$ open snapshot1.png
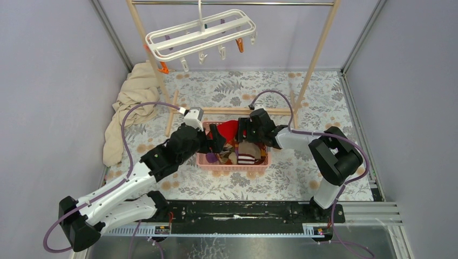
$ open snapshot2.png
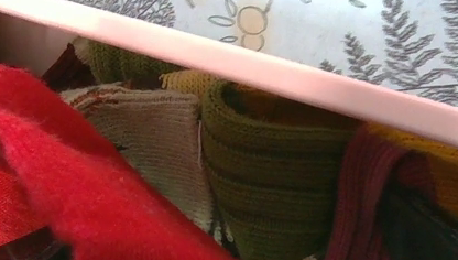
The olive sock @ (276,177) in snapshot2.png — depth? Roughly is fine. around 14 cm
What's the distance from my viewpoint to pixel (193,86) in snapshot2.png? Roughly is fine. around 15 cm
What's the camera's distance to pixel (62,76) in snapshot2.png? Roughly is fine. around 20 cm
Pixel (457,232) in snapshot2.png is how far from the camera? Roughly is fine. around 10 cm
